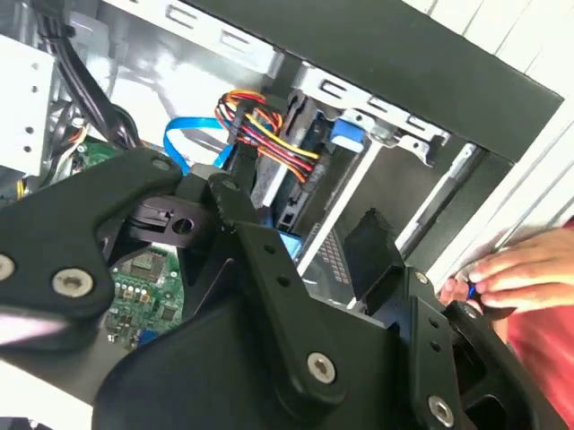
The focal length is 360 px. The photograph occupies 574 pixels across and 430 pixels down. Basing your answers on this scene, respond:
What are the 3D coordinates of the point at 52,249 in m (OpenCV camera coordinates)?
(-0.042, 0.006, 0.063)

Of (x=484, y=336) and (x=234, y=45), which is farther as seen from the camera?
(x=234, y=45)

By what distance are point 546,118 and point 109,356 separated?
204 mm

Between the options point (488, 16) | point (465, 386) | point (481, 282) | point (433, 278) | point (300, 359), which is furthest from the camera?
point (433, 278)

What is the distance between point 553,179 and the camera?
0.401 metres

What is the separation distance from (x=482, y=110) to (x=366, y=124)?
5.4 centimetres

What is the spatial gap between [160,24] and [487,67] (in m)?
0.141

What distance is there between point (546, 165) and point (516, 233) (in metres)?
0.092

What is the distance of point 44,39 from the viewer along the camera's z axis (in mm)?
168

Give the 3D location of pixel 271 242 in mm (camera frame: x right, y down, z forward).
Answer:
(-3, 7, 89)

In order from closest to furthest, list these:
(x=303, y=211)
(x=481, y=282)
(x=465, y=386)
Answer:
(x=465, y=386)
(x=303, y=211)
(x=481, y=282)

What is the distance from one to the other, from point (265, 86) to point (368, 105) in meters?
0.176

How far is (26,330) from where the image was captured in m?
0.055

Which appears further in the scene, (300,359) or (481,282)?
(481,282)

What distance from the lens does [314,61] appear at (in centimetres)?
15.0

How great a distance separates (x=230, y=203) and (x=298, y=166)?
94mm

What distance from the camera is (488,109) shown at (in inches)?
6.54

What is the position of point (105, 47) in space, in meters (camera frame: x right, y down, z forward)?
(-0.123, -0.113, 0.240)

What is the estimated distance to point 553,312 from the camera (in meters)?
0.628

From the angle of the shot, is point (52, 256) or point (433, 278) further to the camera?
point (433, 278)

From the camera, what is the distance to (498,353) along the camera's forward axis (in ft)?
0.310

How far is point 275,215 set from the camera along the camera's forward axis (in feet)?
0.706

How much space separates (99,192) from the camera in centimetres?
8.1
